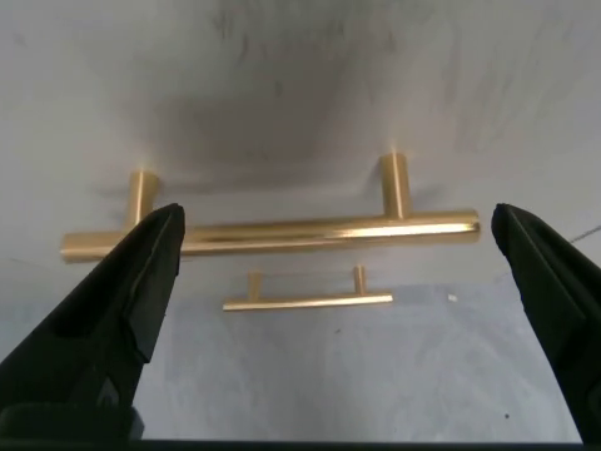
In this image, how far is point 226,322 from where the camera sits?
1.809 ft

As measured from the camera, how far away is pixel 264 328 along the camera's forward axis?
54.5 cm

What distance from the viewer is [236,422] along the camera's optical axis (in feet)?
1.681

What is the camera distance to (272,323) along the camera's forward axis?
546 millimetres

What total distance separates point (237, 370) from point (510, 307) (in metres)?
0.362

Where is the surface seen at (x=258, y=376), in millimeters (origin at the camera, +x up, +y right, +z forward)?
(-193, -53, 527)

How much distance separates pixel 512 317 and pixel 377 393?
0.199 m

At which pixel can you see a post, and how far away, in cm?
(395, 188), 16.7 cm

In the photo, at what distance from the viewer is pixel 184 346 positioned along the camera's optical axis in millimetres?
548

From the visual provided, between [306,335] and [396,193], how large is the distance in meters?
0.404

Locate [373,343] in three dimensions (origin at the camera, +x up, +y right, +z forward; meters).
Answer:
(-0.152, 0.095, 0.526)

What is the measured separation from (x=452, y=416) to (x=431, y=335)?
0.320 ft

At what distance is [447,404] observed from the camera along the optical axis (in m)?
0.496

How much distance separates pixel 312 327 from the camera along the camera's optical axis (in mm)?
540

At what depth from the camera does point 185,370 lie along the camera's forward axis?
538 mm
